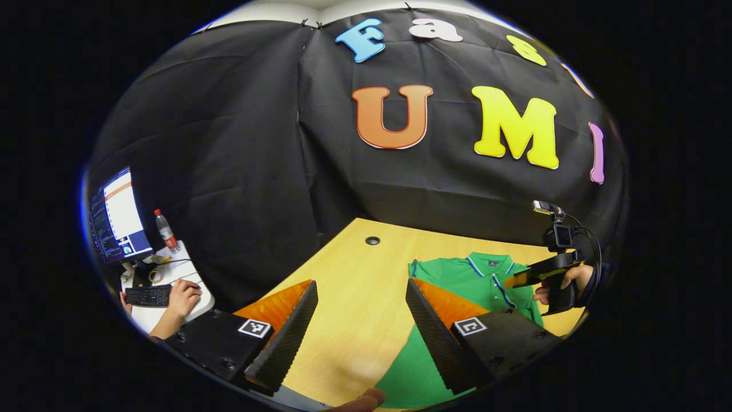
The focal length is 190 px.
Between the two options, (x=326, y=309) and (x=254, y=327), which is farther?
(x=326, y=309)

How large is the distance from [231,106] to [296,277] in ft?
2.274

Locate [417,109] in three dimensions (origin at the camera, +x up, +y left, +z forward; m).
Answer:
(0.405, -0.192, 0.544)

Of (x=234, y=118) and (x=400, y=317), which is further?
(x=234, y=118)

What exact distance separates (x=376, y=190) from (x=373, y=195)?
0.026 m

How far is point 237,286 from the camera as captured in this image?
24.56 inches

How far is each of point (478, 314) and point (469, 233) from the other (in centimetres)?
63.8

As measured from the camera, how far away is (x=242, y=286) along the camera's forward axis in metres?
0.642

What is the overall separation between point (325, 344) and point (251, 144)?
719 mm

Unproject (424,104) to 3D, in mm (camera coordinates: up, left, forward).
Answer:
(422, -216, 528)

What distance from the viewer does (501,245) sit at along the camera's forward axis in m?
0.533

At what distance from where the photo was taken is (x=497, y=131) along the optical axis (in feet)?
1.436

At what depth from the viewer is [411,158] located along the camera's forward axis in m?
0.616

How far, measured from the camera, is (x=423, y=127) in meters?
0.561

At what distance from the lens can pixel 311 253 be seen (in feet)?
2.893

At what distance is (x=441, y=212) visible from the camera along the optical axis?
639 millimetres

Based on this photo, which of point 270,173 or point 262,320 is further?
point 270,173
